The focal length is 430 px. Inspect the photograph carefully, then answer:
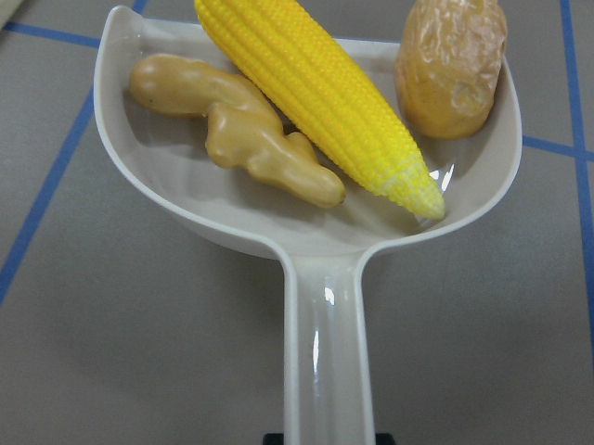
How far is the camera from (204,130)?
24.0cm

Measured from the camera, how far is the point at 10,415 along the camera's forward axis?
247 millimetres

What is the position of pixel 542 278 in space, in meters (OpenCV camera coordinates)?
(0.176, 0.039, 0.310)

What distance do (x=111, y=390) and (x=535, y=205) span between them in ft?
1.066

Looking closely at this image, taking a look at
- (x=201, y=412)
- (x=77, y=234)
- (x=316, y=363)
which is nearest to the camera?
(x=316, y=363)

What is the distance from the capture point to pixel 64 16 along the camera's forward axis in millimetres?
367

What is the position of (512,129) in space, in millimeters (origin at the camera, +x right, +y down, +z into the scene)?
(112, -50, 224)

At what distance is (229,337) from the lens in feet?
0.897

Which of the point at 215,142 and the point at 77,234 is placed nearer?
the point at 215,142

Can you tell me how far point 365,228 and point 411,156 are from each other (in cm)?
4.5

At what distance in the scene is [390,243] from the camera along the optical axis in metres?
0.173

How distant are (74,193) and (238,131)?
0.502 feet

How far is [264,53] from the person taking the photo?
0.740 ft

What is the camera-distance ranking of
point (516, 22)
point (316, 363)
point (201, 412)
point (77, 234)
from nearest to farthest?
point (316, 363), point (201, 412), point (77, 234), point (516, 22)

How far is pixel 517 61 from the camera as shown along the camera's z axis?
1.294 feet

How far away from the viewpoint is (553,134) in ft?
1.195

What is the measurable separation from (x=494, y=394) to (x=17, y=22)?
1.520 feet

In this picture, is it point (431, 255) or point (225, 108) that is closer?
point (225, 108)

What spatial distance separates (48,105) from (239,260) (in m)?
0.195

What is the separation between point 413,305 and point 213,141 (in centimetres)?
17.1

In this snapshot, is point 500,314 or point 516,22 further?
point 516,22

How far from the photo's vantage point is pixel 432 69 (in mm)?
222

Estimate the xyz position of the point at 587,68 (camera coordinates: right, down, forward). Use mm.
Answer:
(269, -146, 398)
